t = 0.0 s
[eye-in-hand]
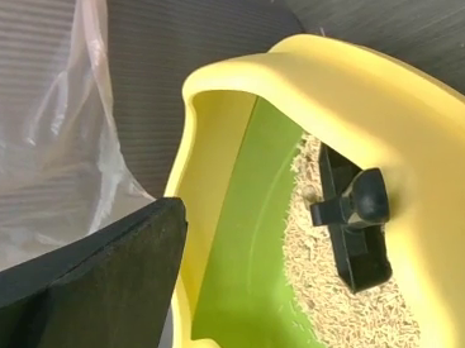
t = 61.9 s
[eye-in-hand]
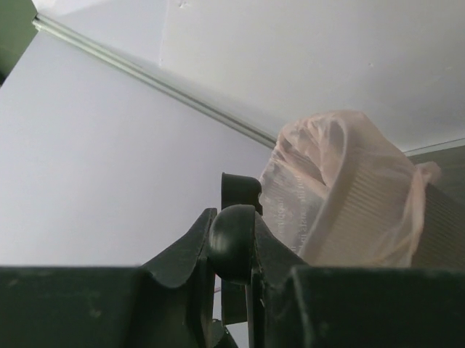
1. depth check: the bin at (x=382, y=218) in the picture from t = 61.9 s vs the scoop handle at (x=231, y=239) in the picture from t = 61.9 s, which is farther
bin
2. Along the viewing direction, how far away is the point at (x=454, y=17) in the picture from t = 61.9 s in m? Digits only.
0.378
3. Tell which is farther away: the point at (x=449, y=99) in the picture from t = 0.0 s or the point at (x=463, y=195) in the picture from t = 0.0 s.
point at (x=449, y=99) in the picture from t = 0.0 s
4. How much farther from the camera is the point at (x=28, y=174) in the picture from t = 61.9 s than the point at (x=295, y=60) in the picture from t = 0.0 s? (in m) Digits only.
0.499
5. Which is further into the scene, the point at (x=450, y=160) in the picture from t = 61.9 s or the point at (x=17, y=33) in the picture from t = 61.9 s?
point at (x=17, y=33) in the picture from t = 61.9 s
